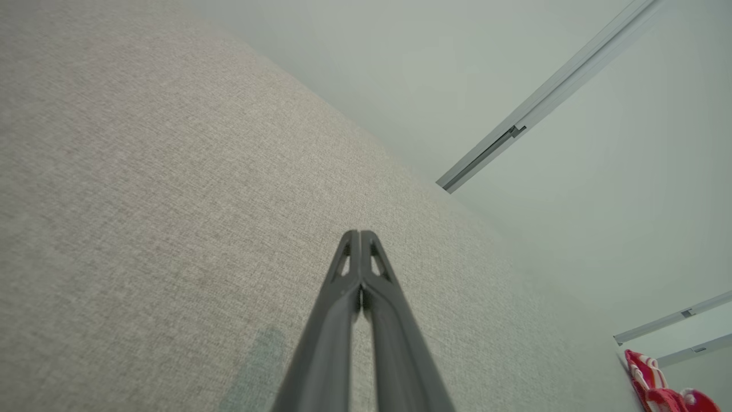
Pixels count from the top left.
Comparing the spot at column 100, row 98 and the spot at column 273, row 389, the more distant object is the spot at column 100, row 98.
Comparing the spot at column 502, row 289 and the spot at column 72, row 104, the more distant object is the spot at column 502, row 289.
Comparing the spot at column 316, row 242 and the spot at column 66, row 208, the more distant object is the spot at column 316, row 242.
